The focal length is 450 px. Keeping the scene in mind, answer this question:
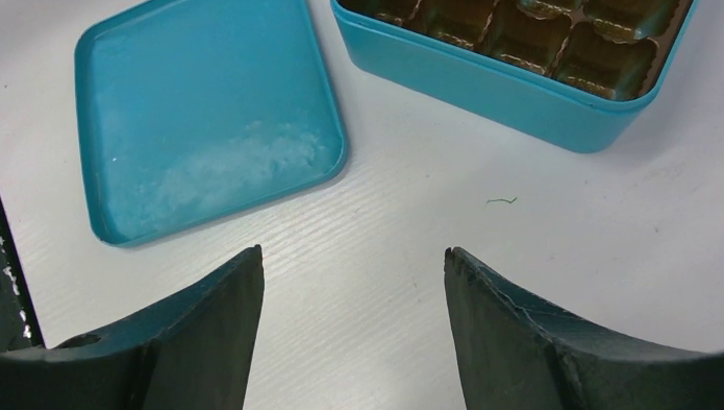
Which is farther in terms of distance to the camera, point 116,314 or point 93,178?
point 93,178

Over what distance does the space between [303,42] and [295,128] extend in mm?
66

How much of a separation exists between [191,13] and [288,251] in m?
0.206

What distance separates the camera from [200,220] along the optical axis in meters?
0.297

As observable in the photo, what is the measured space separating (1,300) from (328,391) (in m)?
0.247

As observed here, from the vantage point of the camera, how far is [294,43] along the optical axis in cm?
32.0

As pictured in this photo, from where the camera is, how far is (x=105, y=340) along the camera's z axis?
0.073m

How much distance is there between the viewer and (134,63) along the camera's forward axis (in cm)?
34.3

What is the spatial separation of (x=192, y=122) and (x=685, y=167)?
1.031ft

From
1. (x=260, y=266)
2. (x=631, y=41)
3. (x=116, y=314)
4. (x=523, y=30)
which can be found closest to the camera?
(x=260, y=266)

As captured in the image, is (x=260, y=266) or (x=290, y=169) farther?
(x=290, y=169)

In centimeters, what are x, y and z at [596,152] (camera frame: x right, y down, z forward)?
(13.9, -3.1, 26.7)

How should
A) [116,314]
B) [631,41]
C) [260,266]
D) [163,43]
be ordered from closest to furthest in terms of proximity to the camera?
[260,266], [631,41], [116,314], [163,43]

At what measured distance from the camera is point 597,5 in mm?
259

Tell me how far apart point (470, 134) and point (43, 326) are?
1.034 ft

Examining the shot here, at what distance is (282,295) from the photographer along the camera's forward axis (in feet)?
0.916

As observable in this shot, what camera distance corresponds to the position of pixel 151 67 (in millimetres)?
338

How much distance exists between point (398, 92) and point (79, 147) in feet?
0.796

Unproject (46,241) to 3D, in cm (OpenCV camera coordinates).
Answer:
(-22.9, 2.6, 32.1)

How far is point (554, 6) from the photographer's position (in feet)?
0.893

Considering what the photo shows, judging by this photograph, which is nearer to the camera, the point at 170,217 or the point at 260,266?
the point at 260,266

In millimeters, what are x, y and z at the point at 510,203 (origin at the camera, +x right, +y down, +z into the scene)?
(88, -1, 268)

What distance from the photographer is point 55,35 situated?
1.206 ft
